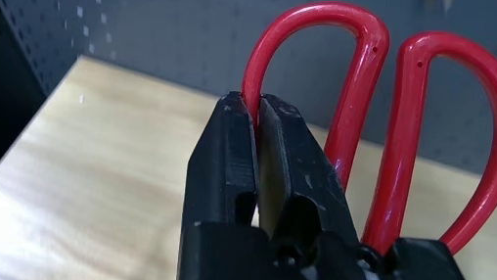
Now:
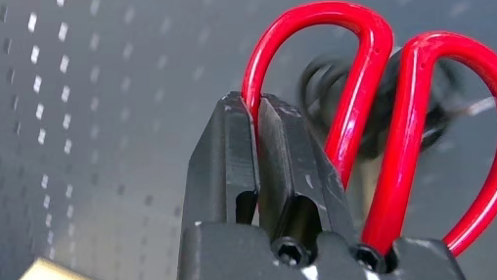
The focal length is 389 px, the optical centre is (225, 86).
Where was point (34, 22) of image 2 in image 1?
out of view
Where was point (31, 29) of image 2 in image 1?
out of view
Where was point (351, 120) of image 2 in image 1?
moved
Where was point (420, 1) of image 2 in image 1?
out of view
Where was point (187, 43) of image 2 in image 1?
out of view
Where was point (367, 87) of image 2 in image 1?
moved
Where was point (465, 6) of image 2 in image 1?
out of view
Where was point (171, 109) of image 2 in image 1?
out of view
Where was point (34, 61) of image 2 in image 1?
out of view
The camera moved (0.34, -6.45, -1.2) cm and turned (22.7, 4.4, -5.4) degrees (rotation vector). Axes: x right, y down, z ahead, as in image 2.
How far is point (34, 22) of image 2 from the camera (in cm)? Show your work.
Same point in image 1: out of view, so can't triangulate
Estimated depth ≈ 25.1 cm
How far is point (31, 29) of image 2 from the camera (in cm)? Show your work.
Same point in image 1: out of view, so can't triangulate
Estimated depth ≈ 25.5 cm
